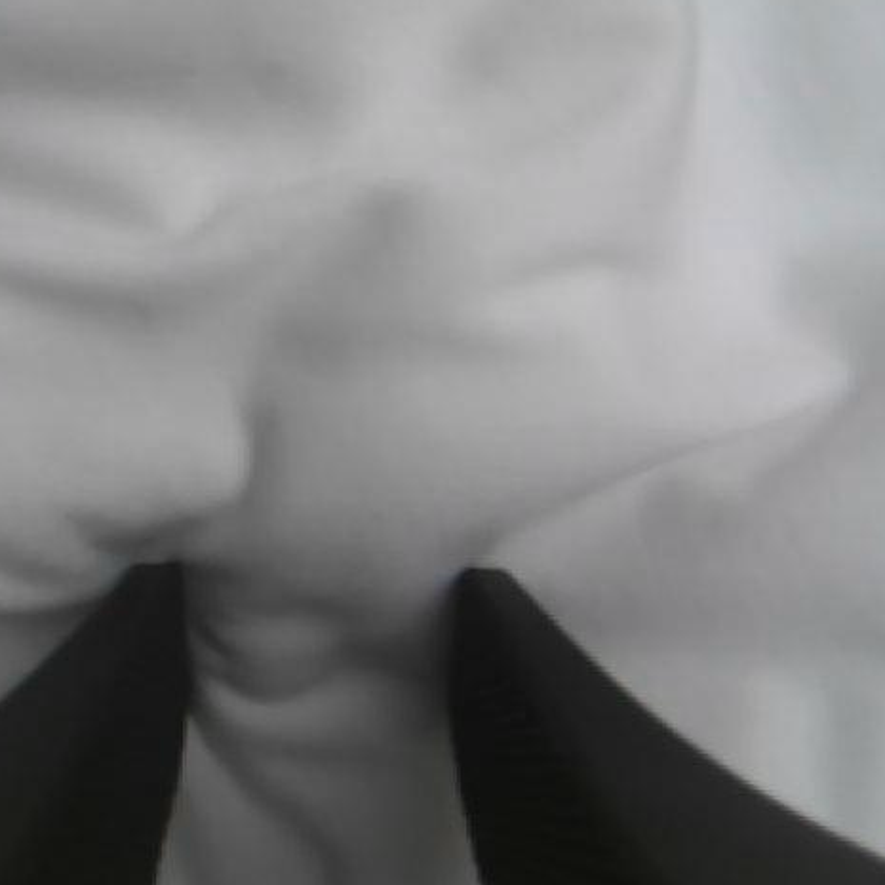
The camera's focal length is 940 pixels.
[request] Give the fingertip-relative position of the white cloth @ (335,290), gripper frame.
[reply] 0.2 cm right, 4.4 cm up, 1.0 cm forward
